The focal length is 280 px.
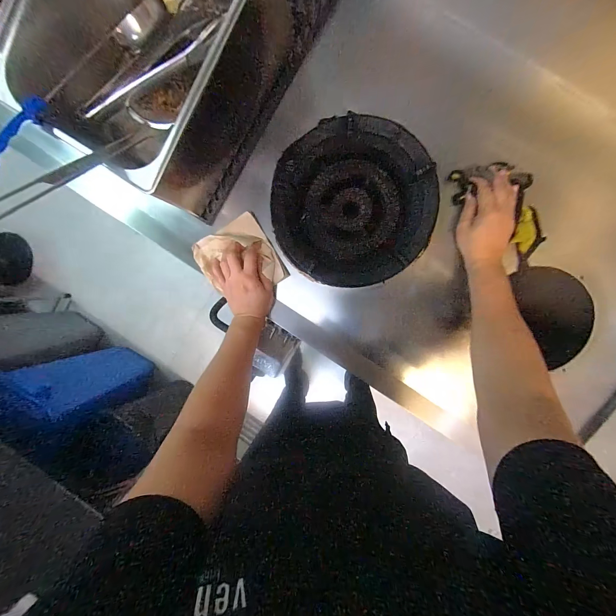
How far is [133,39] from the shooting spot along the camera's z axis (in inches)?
16.06

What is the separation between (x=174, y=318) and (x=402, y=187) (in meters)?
1.435

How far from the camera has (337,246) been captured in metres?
0.518

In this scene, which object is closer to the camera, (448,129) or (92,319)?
(448,129)

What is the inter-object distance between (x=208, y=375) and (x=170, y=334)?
132.6 cm

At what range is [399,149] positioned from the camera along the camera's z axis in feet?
1.542

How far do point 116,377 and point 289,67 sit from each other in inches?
49.01

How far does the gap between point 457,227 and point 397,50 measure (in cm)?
44.3

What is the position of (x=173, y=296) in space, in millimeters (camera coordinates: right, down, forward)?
(-762, -64, 1554)

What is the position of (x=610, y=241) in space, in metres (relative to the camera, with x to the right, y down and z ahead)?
(0.942, -0.208, 0.856)

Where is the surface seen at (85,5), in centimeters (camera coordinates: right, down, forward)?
(-32.1, -43.6, 39.6)

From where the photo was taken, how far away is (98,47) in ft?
1.360

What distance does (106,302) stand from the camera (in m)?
1.494

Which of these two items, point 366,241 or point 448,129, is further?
point 448,129

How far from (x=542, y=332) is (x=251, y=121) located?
61.5 centimetres

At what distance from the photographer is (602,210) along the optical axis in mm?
869

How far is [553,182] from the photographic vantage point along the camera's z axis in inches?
39.92

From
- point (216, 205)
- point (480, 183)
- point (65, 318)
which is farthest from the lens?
point (65, 318)

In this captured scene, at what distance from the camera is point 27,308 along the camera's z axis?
139.3 centimetres

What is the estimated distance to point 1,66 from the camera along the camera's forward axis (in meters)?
0.365

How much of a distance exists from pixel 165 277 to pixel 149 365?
1.615 feet

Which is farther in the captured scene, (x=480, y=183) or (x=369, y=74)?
(x=369, y=74)

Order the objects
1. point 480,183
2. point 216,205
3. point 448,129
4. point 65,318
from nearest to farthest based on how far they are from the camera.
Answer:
point 480,183, point 216,205, point 448,129, point 65,318
